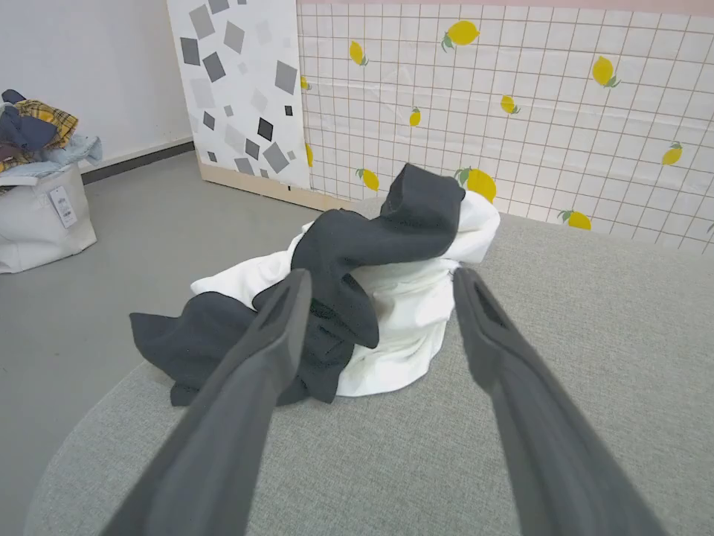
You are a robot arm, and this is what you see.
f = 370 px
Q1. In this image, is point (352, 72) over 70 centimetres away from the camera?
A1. Yes

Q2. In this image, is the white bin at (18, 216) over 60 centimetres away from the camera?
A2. Yes

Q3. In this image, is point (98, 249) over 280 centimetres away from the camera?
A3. No

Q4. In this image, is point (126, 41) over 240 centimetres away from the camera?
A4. No

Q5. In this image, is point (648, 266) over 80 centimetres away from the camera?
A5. No

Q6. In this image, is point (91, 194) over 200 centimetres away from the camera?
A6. No

